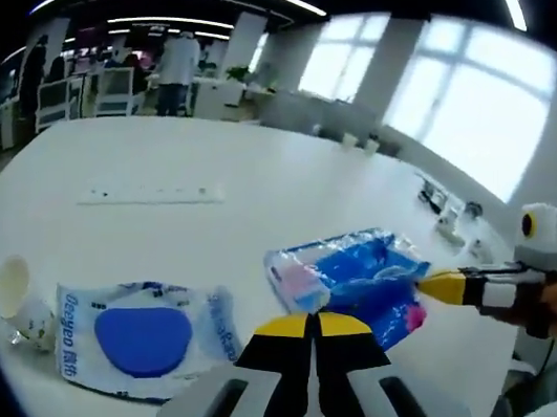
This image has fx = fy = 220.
What distance is the white table at column 294, row 184 from the camera at?
0.542 m

What's the 3D distance the surface at column 212, row 70 to the blue snack bag at column 358, row 285?
5.561 m

closest to cam between the surface at column 210, row 183 and the blue snack bag at column 358, row 285?
the blue snack bag at column 358, row 285

How far back from the lens is the surface at column 403, row 40?
1.917 m

